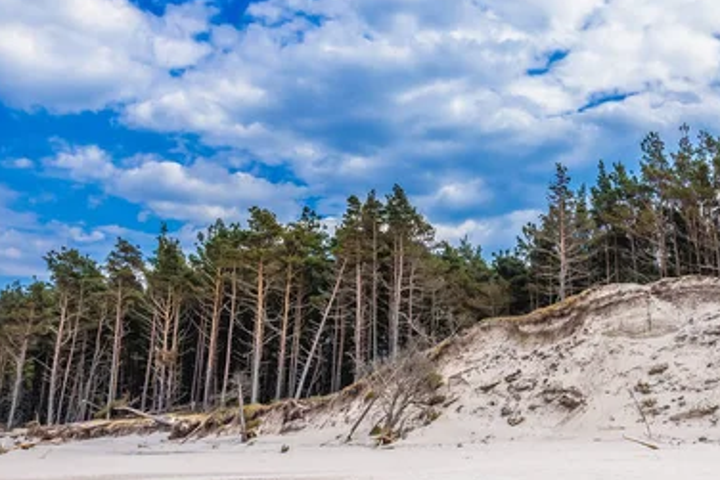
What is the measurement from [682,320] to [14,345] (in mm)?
54492

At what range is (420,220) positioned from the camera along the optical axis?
42621mm

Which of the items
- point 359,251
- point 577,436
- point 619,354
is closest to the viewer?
point 577,436

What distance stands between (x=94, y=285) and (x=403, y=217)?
29.4m

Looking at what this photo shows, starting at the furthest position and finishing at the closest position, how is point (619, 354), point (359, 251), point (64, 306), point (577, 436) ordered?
point (64, 306) > point (359, 251) > point (619, 354) > point (577, 436)

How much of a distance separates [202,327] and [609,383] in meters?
35.7

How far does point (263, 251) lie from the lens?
3900 cm

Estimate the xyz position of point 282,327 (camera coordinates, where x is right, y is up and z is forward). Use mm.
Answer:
(-5208, -6134, 43862)

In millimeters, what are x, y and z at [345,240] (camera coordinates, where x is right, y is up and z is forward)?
(-821, -61, 40942)

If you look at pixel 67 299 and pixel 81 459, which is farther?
pixel 67 299

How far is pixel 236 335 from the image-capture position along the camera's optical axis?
53.9 meters

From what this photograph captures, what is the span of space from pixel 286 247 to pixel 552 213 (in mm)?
18258

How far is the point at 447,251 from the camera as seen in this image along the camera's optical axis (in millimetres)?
53559

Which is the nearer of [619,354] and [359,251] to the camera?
[619,354]

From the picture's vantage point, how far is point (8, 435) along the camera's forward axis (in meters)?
38.0

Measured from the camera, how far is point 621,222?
41.7 meters

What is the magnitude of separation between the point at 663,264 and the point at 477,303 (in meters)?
12.6

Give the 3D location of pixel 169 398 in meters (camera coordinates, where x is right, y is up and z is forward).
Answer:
(-13.34, -11.38, 46.01)

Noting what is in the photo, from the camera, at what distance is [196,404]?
4657 centimetres

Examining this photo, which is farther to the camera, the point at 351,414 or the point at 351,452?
the point at 351,414

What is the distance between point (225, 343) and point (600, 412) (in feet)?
131

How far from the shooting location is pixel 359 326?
126 ft

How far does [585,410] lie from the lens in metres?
19.7
